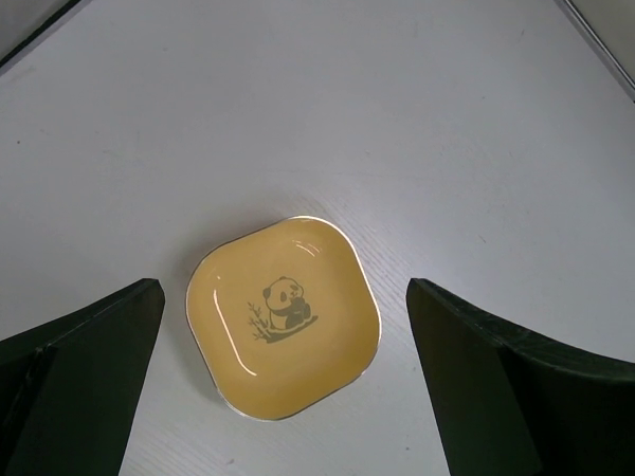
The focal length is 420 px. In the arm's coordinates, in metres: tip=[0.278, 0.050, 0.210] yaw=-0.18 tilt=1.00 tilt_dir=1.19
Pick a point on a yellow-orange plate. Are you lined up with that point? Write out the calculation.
Yellow-orange plate: at (283, 312)
Where the gripper would land if it went straight down: (223, 281)
Offset right in the image: about 0.049 m
Offset up in the image: about -0.026 m
Image right, in the arm's axes = (cos(yaw), sin(yaw)) = (cos(-0.18), sin(-0.18)) = (0.984, -0.179)
Image up, in the arm's axes = (-sin(yaw), cos(yaw)) = (0.179, 0.984)
Move = offset right * image right + offset up * image up = 0.049 * (0.984, -0.179) + (-0.026) * (0.179, 0.984) = (0.044, -0.034) m
New position = tip + move = (0.278, 0.050) + (0.044, -0.034) = (0.322, 0.016) m
Distance to move = sqrt(0.044^2 + (-0.034)^2) = 0.056 m
Lined up (within 0.02 m)? 0.056 >= 0.02, so no
